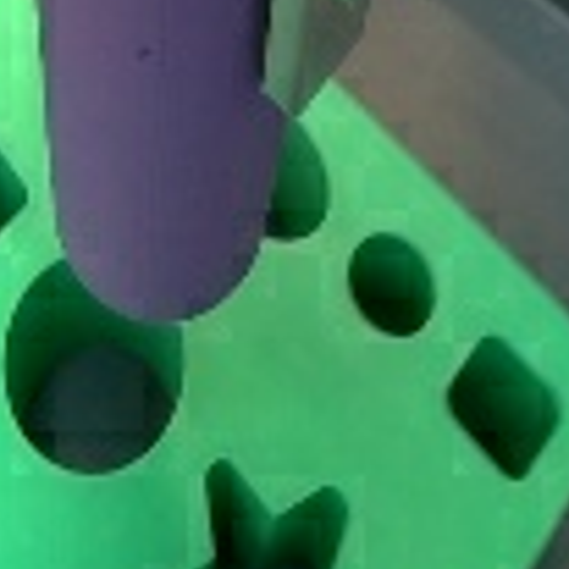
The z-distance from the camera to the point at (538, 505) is 25.6 centimetres.
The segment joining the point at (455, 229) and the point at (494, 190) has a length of 7.6 centimetres.
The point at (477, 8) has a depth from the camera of 38.8 centimetres.
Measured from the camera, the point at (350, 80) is 36.3 centimetres away.
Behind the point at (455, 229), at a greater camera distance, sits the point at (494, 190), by 6.9 centimetres.
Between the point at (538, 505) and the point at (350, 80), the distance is 15.7 centimetres.
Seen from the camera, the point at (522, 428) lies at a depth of 28.6 centimetres.
